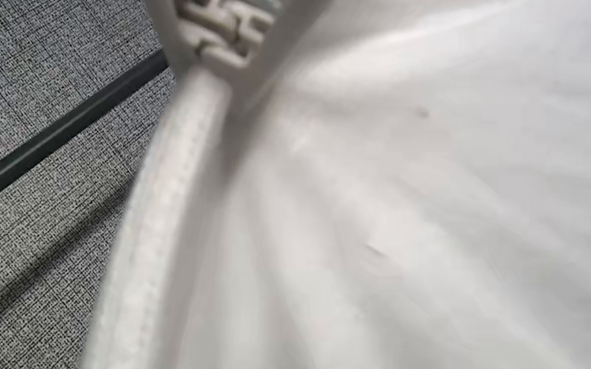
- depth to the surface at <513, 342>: 100 millimeters
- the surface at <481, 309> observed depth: 102 millimeters
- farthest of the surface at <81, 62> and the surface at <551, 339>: the surface at <81, 62>
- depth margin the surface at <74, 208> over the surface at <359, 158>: 489 millimeters
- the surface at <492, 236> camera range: 110 millimeters
